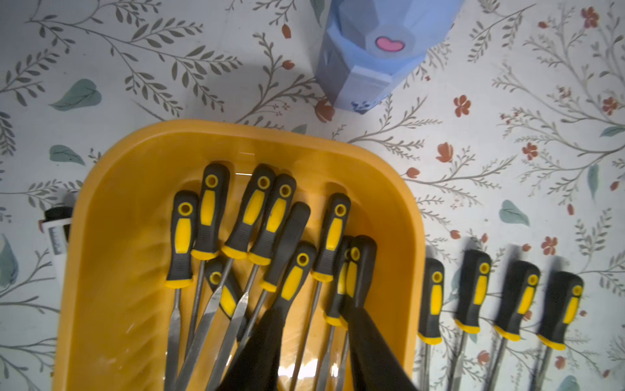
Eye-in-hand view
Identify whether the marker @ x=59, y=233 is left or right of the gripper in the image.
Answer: left
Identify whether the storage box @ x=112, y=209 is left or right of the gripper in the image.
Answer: left
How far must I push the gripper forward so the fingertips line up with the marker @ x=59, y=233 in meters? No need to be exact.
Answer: about 0.05 m
